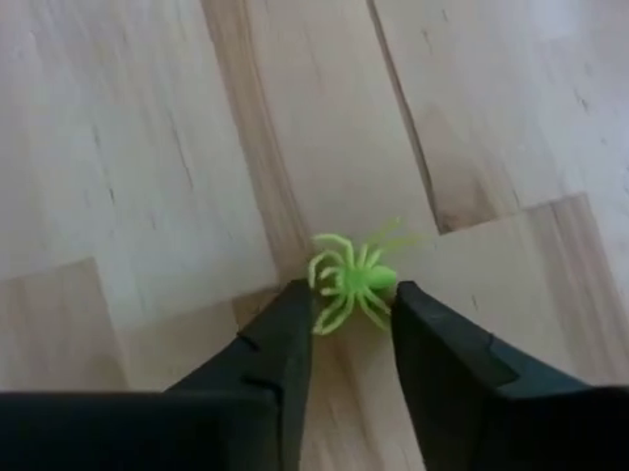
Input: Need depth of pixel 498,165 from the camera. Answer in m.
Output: 0.111 m.
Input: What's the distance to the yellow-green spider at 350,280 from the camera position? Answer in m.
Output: 0.105 m.
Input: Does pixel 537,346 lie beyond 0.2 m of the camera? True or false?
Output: False.
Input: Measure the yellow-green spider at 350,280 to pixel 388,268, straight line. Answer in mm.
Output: 10 mm.
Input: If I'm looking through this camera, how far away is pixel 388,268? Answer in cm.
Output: 10.8 cm.
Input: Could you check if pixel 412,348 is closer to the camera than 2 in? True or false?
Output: False.
